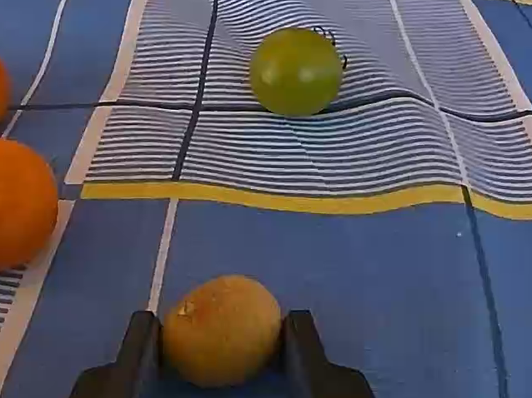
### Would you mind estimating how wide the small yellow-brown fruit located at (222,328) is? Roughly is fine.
3 cm

